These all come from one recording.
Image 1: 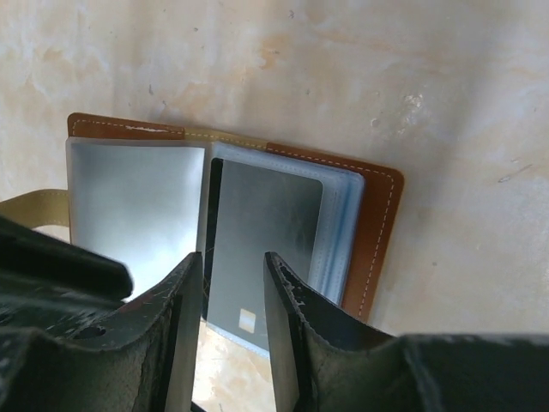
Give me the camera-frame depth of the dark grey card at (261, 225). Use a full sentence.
The z-distance from the camera to the dark grey card at (261, 225) is 16.2 centimeters.

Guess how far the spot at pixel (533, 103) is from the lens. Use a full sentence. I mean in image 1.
Measured from the camera, the spot at pixel (533, 103) is 11.9 centimeters away.

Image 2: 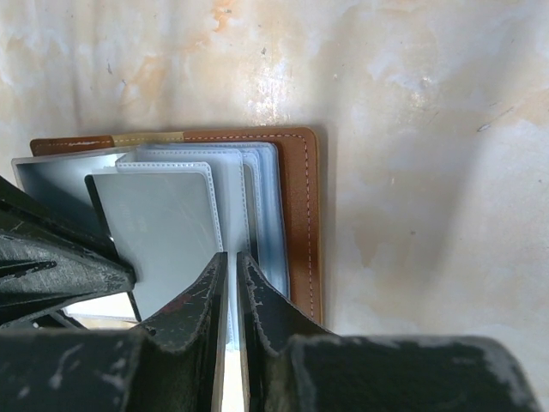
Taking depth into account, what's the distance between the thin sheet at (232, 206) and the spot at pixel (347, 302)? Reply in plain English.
Straight-line distance, the thin sheet at (232, 206) to the spot at pixel (347, 302): 5.7 centimeters.

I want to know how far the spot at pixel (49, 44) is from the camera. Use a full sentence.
The depth at the spot at pixel (49, 44) is 19.2 centimeters.

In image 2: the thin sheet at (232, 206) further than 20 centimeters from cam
No.

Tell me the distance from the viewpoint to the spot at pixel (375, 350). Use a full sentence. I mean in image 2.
The depth at the spot at pixel (375, 350) is 3.3 centimeters.

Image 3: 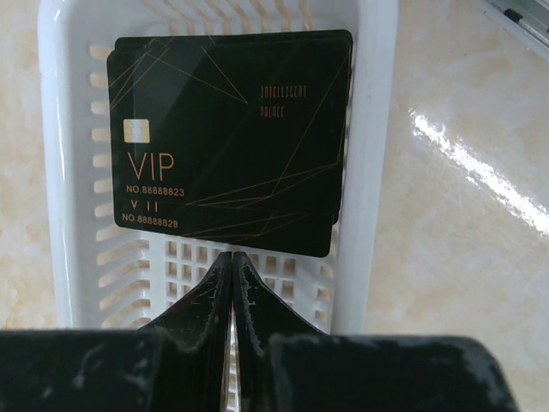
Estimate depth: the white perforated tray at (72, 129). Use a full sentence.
The z-distance from the camera to the white perforated tray at (72, 129) is 11.9 centimeters.

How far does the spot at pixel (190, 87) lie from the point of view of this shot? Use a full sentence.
The z-distance from the camera to the spot at pixel (190, 87) is 12.5 centimeters.

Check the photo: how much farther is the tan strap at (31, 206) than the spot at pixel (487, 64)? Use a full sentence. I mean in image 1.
The depth offset of the tan strap at (31, 206) relative to the spot at pixel (487, 64) is 6.1 centimeters.

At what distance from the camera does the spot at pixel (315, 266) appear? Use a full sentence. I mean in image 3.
The distance between the camera and the spot at pixel (315, 266) comes out to 14.6 centimeters.

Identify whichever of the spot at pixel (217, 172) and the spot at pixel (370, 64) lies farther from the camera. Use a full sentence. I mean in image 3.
Between the spot at pixel (217, 172) and the spot at pixel (370, 64), the greater distance from the camera belongs to the spot at pixel (217, 172).

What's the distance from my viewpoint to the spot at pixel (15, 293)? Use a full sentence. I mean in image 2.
Seen from the camera, the spot at pixel (15, 293) lies at a depth of 15.5 centimeters.

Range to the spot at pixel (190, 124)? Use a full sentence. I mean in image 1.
The camera is separated from the spot at pixel (190, 124) by 18.1 centimeters.

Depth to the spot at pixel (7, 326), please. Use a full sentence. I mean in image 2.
The estimated depth of the spot at pixel (7, 326) from the camera is 15.3 centimeters.

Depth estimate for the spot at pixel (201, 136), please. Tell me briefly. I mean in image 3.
The spot at pixel (201, 136) sits 12.8 centimeters from the camera.

